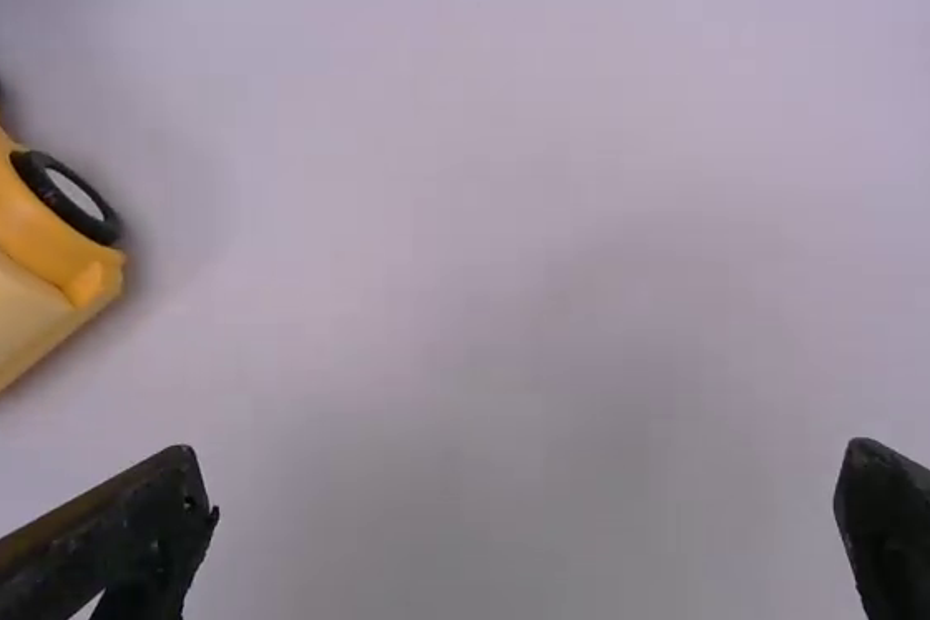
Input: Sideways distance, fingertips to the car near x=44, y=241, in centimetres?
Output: Left: 9.9 cm
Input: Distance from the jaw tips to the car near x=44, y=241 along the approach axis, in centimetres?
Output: 4.9 cm
